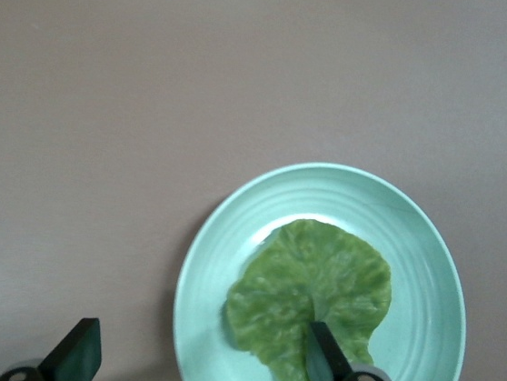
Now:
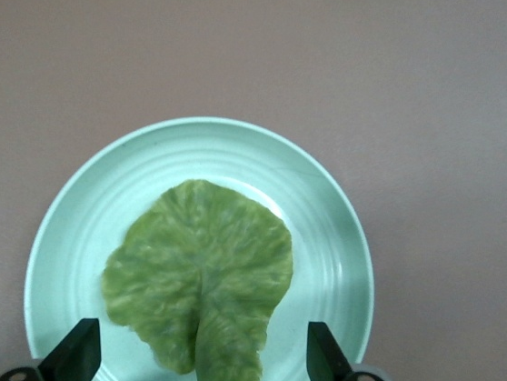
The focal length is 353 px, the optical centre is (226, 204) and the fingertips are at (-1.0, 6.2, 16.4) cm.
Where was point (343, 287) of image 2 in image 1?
[434, 311]
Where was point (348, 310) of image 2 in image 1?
[439, 332]
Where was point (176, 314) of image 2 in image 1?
[290, 339]
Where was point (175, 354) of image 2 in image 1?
[294, 375]
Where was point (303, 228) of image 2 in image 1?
[395, 258]
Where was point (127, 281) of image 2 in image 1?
[249, 311]
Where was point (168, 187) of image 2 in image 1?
[278, 225]
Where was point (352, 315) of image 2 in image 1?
[443, 338]
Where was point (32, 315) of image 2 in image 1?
[180, 346]
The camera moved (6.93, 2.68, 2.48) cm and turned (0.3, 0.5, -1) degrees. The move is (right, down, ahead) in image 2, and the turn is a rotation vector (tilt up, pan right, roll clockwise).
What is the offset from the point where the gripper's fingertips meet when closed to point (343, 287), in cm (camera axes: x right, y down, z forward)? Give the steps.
Same point in image 1: (434, 311)
Lens distortion: small
Corrected for the turn = (434, 311) rotated by (-0.3, -0.5, 1) degrees = (428, 316)
Shift in x = 428 - 343 = 85 px
Pixels from centre = 428 - 226 = 202 px
Depth = (focal length * move right - pixels from centre * move ahead) / shift = (353 * 6.93 - 202 * 2.48) / 85 = (2446.29 - 500.96) / 85 = 1945.33 / 85 = 22.9 cm
Right of the camera = (x - centre x) * depth / focal length = (343 - 226) * 22.9 / 353 = 7.6 cm
Down from the camera = (y - centre y) * depth / focal length = (287 - 204) * 22.9 / 353 = 5.4 cm
Offset = (right, down, depth) - fingertips = (7.6, 5.4, 22.9) - (-1.0, 6.2, 16.4) = (8.6, -0.8, 6.5) cm
Between the fingers? no
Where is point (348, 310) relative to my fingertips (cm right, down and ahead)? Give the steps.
Same point in image 1: (439, 332)
Lens distortion: small
Corrected for the turn = (439, 332) rotated by (-0.3, -0.5, 1) degrees = (433, 337)
Shift in x = 433 - 348 = 85 px
Pixels from centre = 433 - 226 = 207 px
Depth = (focal length * move right - pixels from centre * move ahead) / shift = (353 * 6.93 - 207 * 2.48) / 85 = (2446.29 - 513.36) / 85 = 1932.93 / 85 = 22.7 cm
Right of the camera = (x - centre x) * depth / focal length = (348 - 226) * 22.7 / 353 = 7.8 cm
Down from the camera = (y - centre y) * depth / focal length = (310 - 204) * 22.7 / 353 = 6.8 cm
Offset = (right, down, depth) - fingertips = (7.8, 6.8, 22.7) - (-1.0, 6.2, 16.4) = (8.8, 0.6, 6.3) cm
Between the fingers? no
